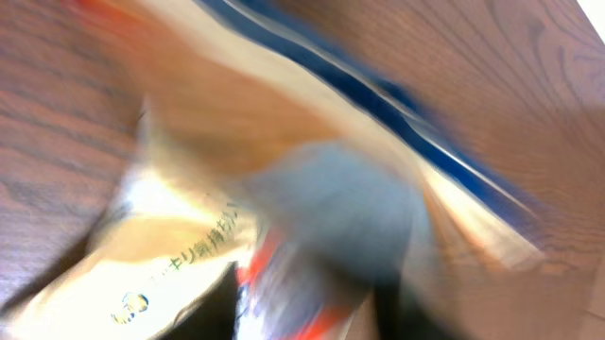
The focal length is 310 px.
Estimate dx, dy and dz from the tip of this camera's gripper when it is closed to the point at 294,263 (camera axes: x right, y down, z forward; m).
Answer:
(-0.006, 0.034, 0.129)

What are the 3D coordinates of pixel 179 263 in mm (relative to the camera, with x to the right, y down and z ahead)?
(-72, 54, 176)

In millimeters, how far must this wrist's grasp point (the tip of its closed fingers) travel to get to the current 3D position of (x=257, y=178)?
110

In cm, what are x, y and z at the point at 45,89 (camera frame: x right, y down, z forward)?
(-11.6, -3.6, 13.6)

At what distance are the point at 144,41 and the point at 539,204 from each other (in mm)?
514

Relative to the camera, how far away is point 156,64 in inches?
6.20

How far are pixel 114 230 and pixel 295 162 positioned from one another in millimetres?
112

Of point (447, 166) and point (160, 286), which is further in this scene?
point (447, 166)

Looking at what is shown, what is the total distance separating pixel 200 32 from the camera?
0.166m

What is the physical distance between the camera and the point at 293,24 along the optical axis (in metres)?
0.194

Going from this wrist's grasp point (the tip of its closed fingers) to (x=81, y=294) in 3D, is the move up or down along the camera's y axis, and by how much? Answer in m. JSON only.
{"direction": "down", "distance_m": 0.029}

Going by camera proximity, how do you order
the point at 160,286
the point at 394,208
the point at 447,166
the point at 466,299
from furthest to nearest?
the point at 466,299 > the point at 447,166 > the point at 394,208 > the point at 160,286

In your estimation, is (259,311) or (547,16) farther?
(547,16)

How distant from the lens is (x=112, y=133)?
152 mm

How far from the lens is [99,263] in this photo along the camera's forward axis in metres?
0.156

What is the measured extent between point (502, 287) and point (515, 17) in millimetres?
334

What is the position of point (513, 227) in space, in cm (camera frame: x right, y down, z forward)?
(27.4, 7.4, 39.8)

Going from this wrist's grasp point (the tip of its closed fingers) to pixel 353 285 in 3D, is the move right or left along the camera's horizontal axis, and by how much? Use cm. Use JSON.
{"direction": "right", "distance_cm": 4.2}

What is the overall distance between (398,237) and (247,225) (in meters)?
0.148

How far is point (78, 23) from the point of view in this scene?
0.139 meters

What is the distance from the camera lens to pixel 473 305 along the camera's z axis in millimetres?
372

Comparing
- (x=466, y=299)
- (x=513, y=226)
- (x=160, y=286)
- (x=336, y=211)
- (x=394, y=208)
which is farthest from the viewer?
(x=513, y=226)

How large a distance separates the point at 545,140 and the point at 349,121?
0.351m

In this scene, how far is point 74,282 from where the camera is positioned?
0.151m

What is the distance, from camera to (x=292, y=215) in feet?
0.711

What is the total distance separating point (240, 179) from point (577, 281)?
2.257 feet
